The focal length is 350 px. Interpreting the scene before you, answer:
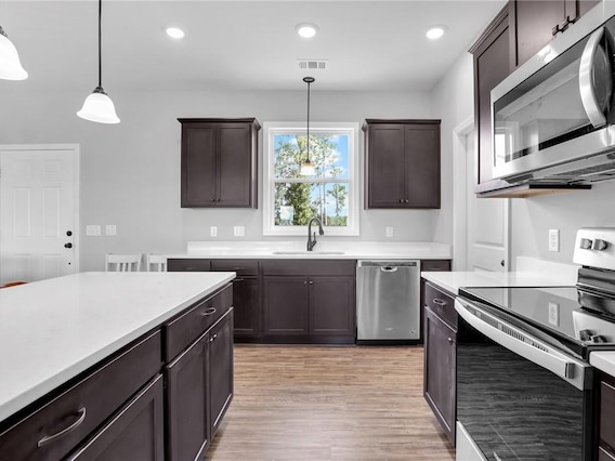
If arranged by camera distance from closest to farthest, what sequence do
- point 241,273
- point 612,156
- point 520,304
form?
1. point 612,156
2. point 520,304
3. point 241,273

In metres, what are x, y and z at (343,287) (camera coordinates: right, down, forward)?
(0.37, 0.57, 3.47)

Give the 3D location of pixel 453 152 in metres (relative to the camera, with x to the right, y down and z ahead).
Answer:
(1.45, -0.78, 3.37)

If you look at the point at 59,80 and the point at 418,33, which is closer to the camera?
the point at 418,33

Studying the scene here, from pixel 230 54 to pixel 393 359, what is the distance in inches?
126

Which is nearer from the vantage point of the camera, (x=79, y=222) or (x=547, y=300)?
(x=547, y=300)

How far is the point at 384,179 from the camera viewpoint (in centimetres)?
378

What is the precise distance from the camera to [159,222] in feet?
13.9

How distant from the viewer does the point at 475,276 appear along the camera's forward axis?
6.53 feet

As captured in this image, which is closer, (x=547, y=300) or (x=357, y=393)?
(x=547, y=300)

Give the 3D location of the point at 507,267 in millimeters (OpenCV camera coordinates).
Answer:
(1391, 260, 2347)

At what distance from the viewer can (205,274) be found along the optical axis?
83.1 inches

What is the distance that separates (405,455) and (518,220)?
1.59 meters

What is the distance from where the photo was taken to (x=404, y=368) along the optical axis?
2884 mm

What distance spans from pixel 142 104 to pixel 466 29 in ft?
11.8

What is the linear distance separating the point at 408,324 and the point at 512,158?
2.23 m

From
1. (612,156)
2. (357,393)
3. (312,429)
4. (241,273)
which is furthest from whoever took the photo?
(241,273)

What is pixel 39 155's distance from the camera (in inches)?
171

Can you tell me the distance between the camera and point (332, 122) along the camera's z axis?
4.13m

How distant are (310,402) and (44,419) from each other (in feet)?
6.28

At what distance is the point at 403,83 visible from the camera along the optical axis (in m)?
3.88

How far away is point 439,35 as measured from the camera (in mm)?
2871

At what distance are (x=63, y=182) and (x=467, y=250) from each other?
4.67 m
